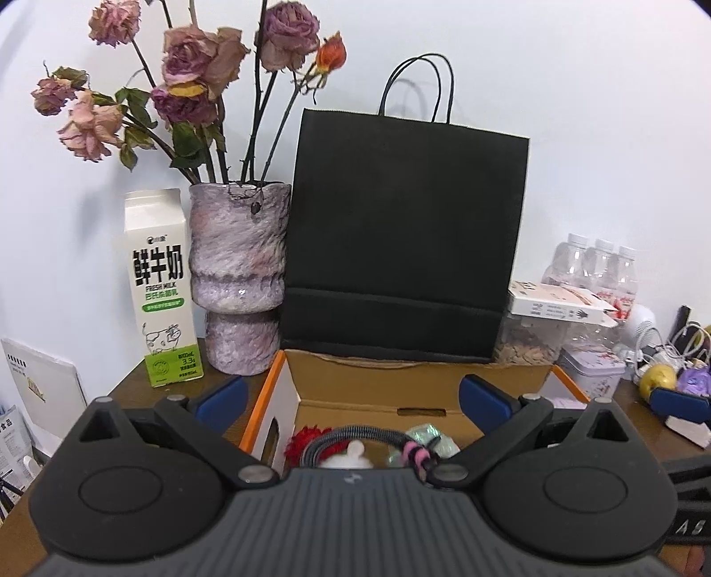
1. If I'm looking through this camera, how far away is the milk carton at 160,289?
~32.7 centimeters
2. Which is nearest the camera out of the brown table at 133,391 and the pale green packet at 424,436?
the pale green packet
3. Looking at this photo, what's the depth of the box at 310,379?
~35.6 centimeters
